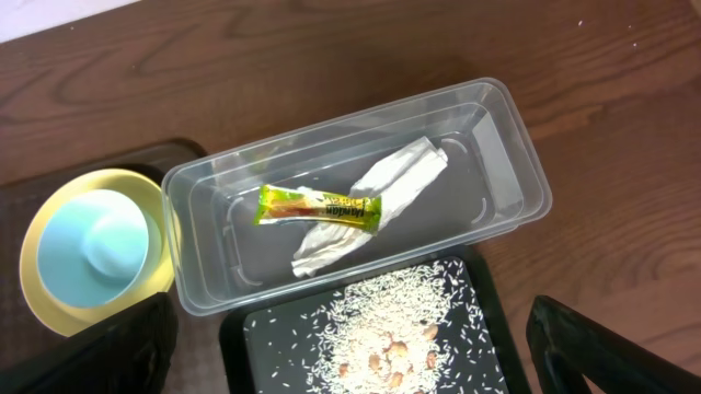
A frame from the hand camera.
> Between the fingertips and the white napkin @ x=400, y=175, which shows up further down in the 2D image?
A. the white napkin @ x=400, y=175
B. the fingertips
B
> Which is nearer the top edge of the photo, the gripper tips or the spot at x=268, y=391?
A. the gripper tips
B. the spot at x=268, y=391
A
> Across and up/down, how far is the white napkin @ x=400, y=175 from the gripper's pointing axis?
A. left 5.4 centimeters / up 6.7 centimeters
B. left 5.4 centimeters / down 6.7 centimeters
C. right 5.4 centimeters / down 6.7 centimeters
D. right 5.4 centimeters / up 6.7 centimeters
C
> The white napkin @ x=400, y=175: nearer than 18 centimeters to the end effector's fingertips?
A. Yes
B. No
B
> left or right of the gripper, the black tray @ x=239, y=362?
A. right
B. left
B
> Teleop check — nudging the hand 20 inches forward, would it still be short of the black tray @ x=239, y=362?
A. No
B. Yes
A
